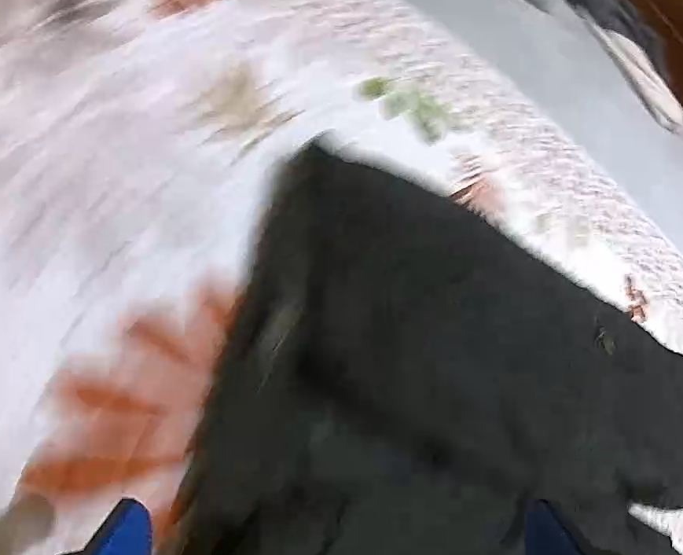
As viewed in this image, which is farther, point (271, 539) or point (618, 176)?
point (618, 176)

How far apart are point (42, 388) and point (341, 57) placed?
1.209 ft

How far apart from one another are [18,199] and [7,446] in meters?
0.13

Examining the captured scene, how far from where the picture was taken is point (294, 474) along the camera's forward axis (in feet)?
0.70

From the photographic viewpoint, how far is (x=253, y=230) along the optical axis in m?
0.28

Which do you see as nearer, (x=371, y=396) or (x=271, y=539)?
(x=271, y=539)

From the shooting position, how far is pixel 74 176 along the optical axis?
0.23m

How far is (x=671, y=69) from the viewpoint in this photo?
1.36 m

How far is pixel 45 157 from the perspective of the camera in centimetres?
22.8

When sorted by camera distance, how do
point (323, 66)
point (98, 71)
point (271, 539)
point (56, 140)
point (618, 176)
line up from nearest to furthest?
point (271, 539), point (56, 140), point (98, 71), point (323, 66), point (618, 176)

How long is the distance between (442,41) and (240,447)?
1.748 ft

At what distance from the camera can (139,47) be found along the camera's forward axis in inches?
11.88

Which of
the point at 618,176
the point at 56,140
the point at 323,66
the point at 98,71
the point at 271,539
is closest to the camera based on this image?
the point at 271,539

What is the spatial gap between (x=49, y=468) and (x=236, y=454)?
0.287 feet

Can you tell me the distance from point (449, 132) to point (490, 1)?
1.562 feet

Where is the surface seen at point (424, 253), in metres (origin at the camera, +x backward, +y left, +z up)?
(-0.321, -0.055, 0.017)

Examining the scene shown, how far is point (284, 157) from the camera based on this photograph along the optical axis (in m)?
0.32

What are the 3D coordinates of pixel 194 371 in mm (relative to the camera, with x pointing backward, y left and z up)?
(-220, 70, -43)

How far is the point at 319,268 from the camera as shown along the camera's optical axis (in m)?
0.28

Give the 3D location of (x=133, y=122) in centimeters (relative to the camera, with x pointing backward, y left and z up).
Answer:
(-27.0, 12.6, 10.1)

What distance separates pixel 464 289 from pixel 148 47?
286 mm

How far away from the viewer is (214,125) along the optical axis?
0.30m

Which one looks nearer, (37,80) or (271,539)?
(271,539)
